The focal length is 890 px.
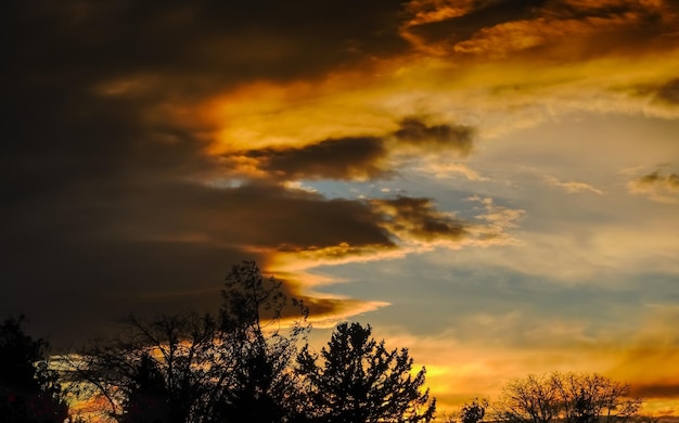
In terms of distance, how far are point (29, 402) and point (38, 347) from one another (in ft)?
16.6

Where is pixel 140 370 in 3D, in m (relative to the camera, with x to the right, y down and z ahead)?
(-11.54, 9.21, 51.59)

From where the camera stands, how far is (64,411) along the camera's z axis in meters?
49.3

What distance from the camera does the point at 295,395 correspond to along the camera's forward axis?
5378 centimetres

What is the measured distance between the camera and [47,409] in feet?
147

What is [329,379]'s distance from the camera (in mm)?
64688

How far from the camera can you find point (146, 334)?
52844 millimetres

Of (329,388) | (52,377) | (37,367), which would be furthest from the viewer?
(329,388)

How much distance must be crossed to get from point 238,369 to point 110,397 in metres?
7.82

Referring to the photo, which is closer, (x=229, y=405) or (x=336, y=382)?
(x=229, y=405)

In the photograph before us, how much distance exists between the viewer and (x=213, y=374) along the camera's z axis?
5200 cm

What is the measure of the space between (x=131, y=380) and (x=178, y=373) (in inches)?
120

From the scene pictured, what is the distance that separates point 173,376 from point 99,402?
17.4 ft

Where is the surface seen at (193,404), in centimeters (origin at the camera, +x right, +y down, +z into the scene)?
(-836, 1104, 5103)

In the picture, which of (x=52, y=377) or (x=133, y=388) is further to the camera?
(x=133, y=388)

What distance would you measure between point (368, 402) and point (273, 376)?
45.2 ft

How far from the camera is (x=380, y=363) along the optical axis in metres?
66.1

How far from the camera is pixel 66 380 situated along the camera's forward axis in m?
52.6

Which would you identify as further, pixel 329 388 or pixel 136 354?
pixel 329 388

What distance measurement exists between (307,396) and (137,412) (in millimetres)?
13687

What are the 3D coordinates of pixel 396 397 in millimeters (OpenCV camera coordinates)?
(4195, 13703, 65562)

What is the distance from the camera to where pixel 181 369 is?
2034 inches

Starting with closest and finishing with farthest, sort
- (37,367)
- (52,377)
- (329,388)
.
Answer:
(52,377) < (37,367) < (329,388)
